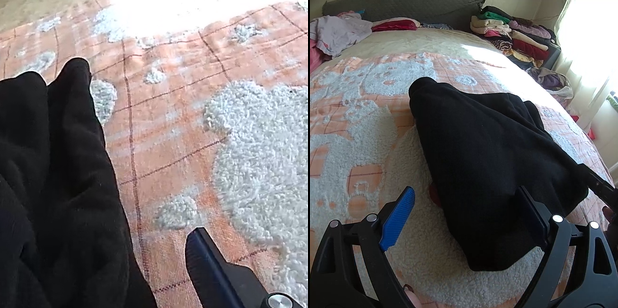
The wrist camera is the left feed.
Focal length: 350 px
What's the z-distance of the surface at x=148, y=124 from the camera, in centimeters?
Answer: 23.9 cm
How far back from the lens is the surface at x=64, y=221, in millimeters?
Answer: 151 mm
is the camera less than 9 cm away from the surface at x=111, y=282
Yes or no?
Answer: No
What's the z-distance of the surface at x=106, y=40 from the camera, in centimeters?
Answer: 37.2 cm
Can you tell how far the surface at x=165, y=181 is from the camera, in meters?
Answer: 0.191 m
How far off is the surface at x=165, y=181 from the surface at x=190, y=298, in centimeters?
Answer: 7.3 cm
